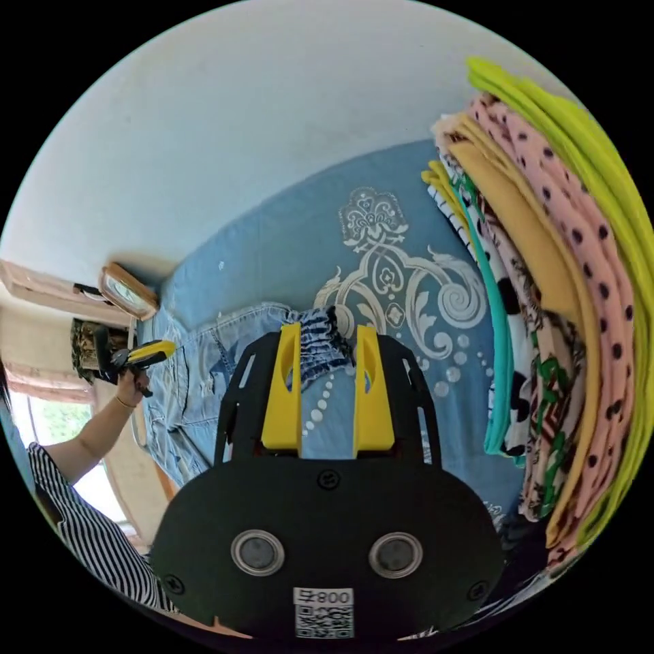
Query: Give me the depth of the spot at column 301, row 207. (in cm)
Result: about 32.4 centimeters
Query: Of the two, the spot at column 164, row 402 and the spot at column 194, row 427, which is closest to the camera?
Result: the spot at column 194, row 427
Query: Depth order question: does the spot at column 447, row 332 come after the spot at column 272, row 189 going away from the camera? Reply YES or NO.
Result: NO
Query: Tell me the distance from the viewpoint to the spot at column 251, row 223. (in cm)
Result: about 38.6 centimeters
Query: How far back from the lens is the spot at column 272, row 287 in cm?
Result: about 32.8 centimeters
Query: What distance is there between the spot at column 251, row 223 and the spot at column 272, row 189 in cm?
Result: about 9.2 centimeters
